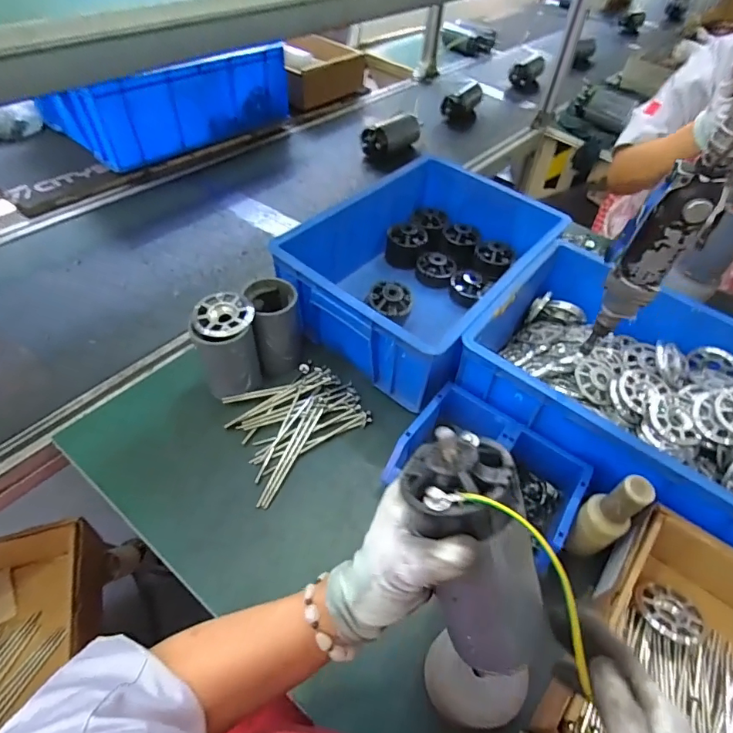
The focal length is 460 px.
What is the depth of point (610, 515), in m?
0.49
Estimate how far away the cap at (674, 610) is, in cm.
50.2
